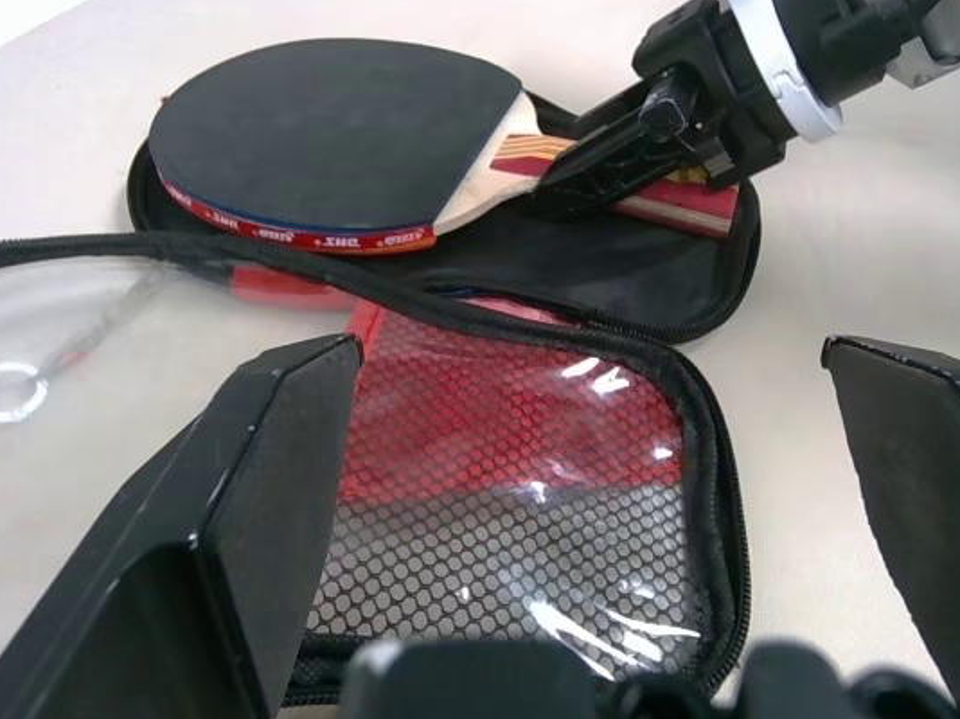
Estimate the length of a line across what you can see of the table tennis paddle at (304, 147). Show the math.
Real size ~ 16.5 cm
Edge pixels: (150, 147), (565, 147)
Size in the image = 565 - 150 = 415 px
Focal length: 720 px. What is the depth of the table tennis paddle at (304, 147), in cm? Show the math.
Distance = focal length * real size / size in the image = 720 * 16.5 / 415 = 28.6 cm
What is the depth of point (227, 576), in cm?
6.1
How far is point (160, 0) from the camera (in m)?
0.486
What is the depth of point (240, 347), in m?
0.246
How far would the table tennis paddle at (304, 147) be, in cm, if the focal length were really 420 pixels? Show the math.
Distance = focal length * real size / size in the image = 420 * 16.5 / 415 = 16.7 cm
